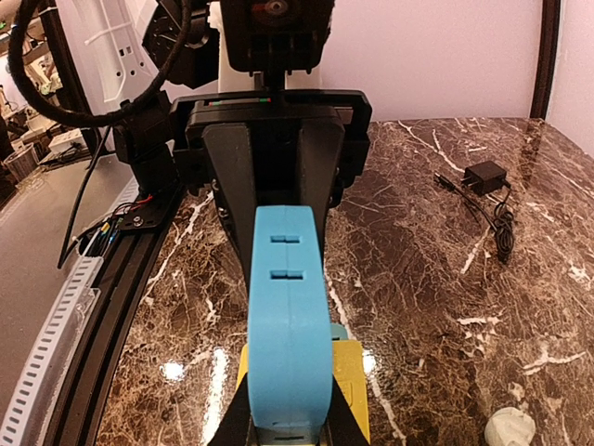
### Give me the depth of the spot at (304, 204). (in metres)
Approximately 0.122 metres.

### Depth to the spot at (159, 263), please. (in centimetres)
33.9 centimetres.

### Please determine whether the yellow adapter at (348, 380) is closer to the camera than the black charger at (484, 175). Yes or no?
yes

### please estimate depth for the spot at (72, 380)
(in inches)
Its depth is about 9.0 inches.

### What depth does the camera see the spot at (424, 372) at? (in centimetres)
The camera is 20.4 centimetres from the spot at (424, 372).

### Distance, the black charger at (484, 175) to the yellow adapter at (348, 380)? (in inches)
Estimated: 12.9 inches.

